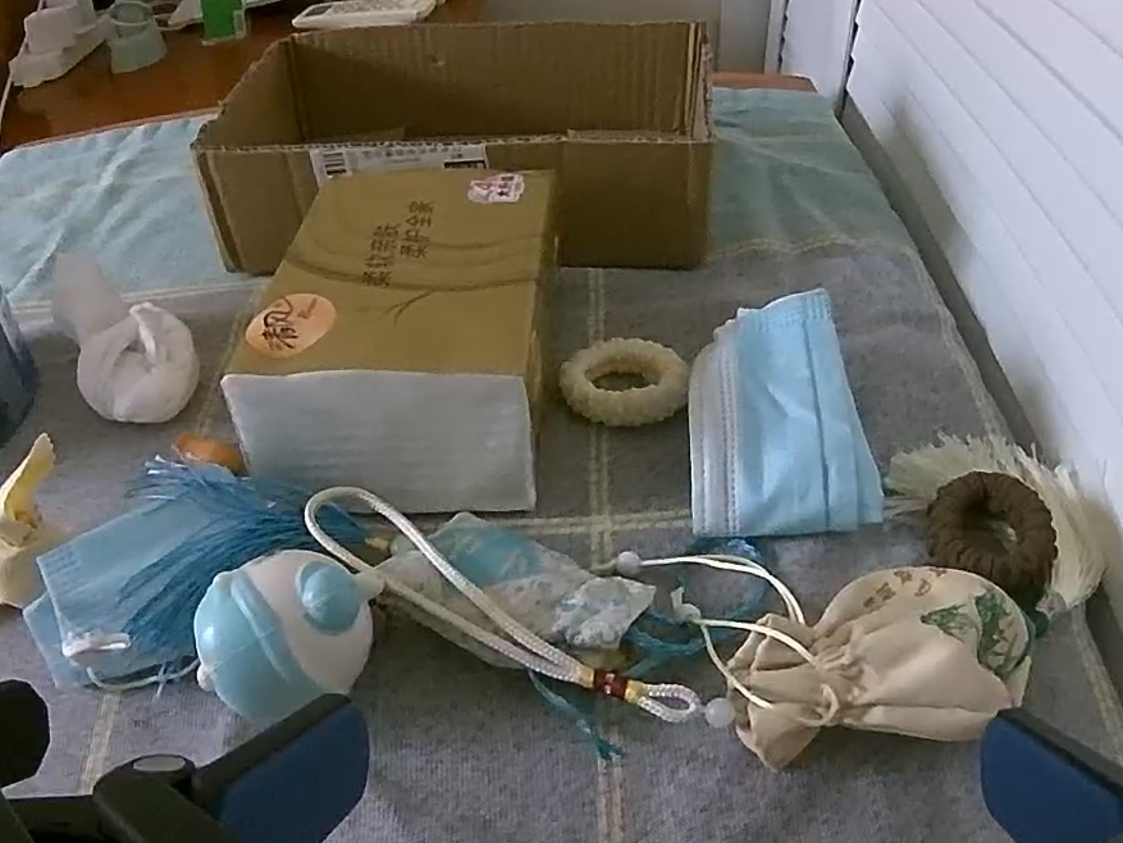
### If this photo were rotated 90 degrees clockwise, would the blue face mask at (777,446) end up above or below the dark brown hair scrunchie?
Above.

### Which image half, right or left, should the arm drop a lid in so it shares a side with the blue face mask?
Right.

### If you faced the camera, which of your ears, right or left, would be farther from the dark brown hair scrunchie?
Right.

